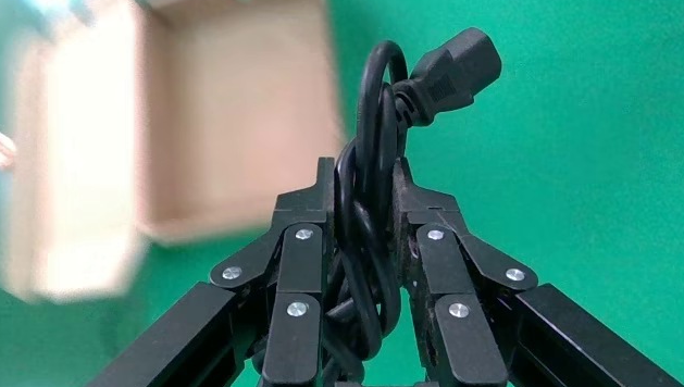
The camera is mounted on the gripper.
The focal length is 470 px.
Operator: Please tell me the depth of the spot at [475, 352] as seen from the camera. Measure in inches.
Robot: 3.4 inches
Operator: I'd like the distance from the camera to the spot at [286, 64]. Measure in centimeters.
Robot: 44.8 centimeters
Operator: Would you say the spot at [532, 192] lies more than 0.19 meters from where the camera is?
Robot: yep
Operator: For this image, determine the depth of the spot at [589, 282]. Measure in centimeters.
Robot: 36.5 centimeters
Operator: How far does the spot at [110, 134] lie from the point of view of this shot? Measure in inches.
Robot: 19.1 inches
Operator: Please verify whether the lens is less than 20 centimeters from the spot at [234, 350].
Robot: yep
